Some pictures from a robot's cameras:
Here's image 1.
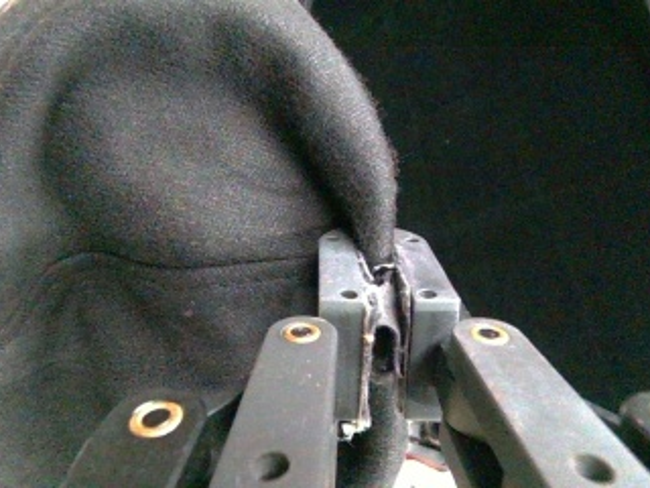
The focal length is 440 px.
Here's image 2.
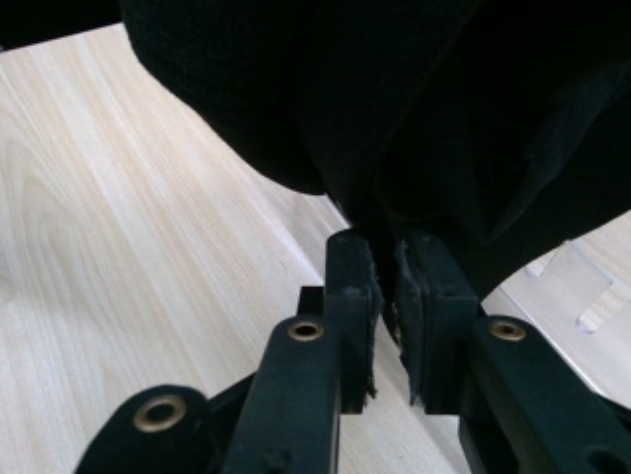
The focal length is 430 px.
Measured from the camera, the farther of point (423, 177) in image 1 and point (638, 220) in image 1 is point (423, 177) in image 1.
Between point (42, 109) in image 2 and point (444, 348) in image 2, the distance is 36.8 cm.
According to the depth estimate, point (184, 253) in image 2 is 27.4 cm from the camera.
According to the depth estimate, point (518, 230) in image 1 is 119.8 cm from the camera.
